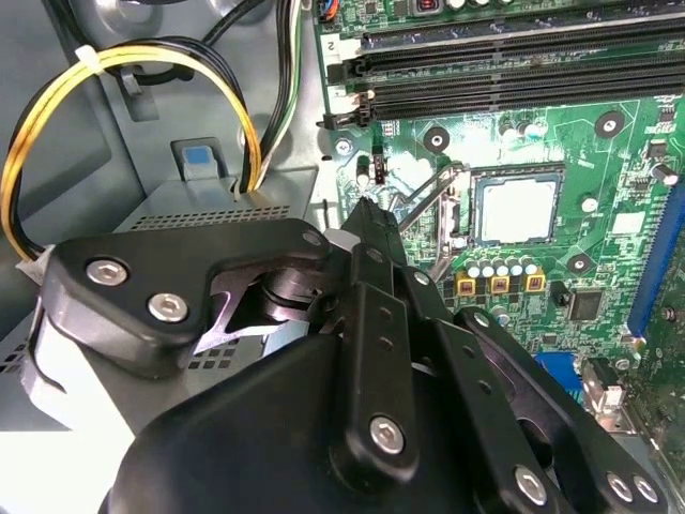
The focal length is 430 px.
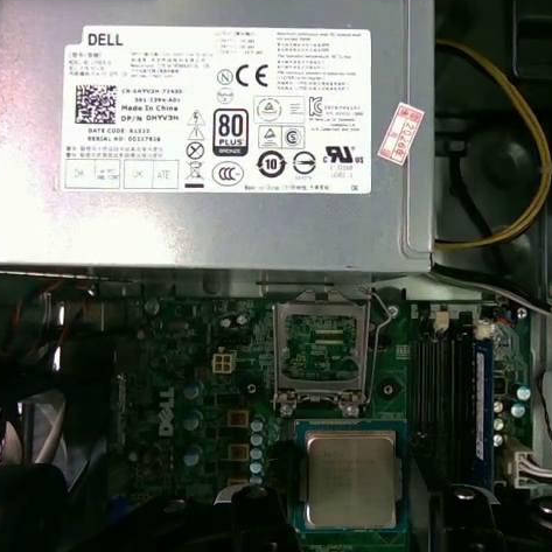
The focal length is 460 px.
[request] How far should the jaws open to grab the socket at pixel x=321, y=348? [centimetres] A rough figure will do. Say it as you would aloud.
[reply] five centimetres
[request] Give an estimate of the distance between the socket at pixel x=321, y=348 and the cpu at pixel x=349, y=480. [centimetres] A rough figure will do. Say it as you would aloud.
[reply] eleven centimetres
